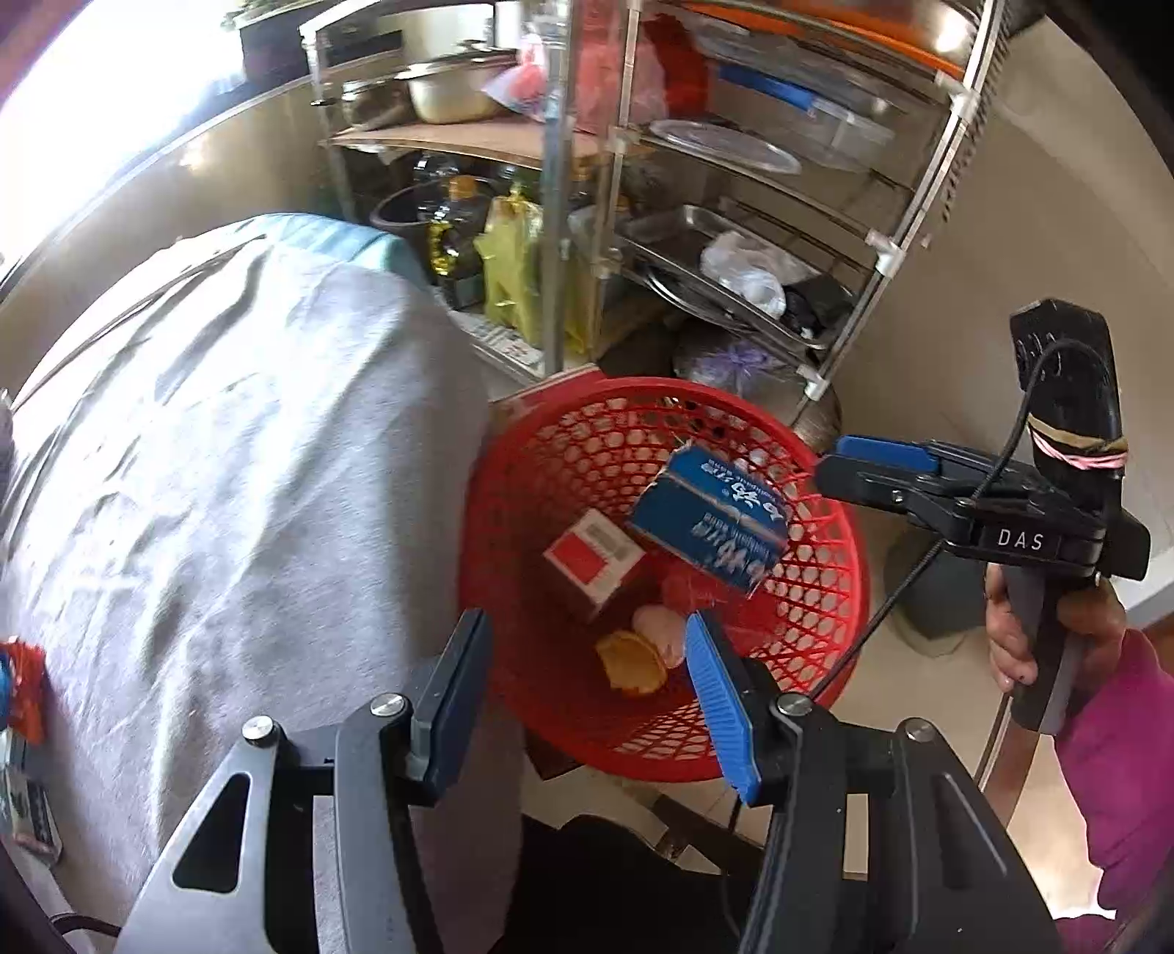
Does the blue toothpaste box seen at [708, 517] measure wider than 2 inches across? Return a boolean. true
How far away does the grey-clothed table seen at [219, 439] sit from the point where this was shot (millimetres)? 189 millimetres or so.
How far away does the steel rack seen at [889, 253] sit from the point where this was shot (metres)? Looks like 0.295 metres.
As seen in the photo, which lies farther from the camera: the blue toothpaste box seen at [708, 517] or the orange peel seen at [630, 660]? The orange peel is deeper.
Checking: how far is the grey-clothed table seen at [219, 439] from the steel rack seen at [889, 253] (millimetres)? I get 531 millimetres.
